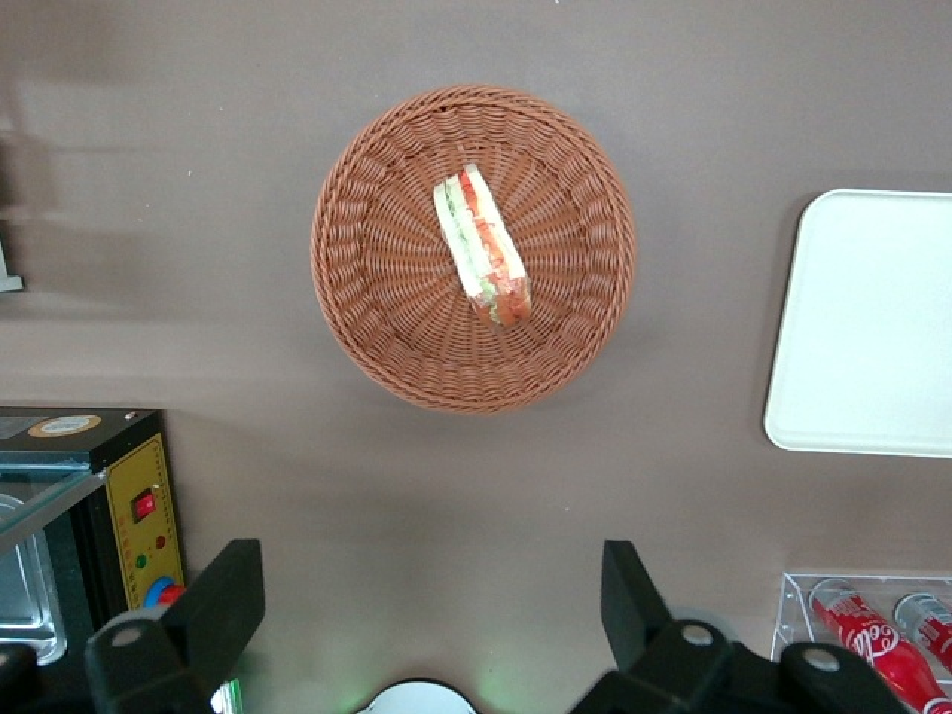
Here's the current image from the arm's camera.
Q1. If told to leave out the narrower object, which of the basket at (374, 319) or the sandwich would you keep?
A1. the basket

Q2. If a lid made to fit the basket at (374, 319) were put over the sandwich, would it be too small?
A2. no

